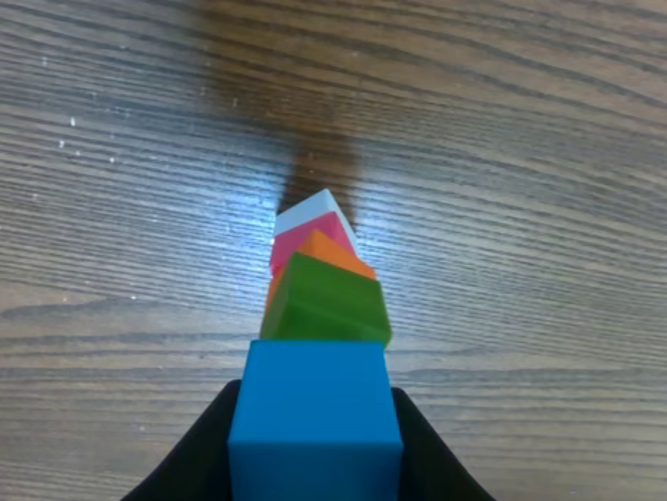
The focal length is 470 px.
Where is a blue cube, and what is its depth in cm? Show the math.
Pixel: (313, 439)
Edges: (232, 430), (398, 430)
Size in the image = 398 - 232 = 166 px
True size: about 2.7 cm
Distance from the camera = focal length * true size / size in the image = 470 * 2.7 / 166 = 7.6 cm
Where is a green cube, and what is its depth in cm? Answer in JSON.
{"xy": [326, 306], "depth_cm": 11.2}
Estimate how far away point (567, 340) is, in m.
0.23
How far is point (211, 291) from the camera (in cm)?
22.2
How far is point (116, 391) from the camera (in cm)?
24.8
